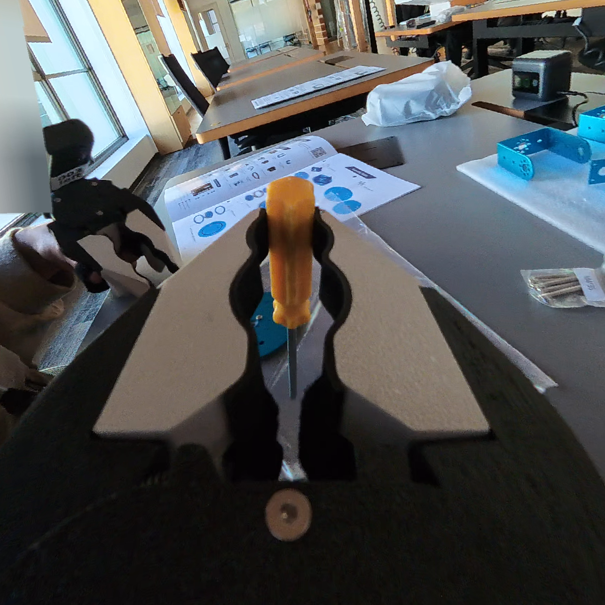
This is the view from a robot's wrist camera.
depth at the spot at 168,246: 0.385 m
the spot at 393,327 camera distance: 0.085 m
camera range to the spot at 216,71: 2.917 m
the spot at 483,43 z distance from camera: 2.330 m
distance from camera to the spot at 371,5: 3.873 m
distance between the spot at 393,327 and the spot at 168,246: 0.346 m
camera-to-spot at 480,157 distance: 0.450 m
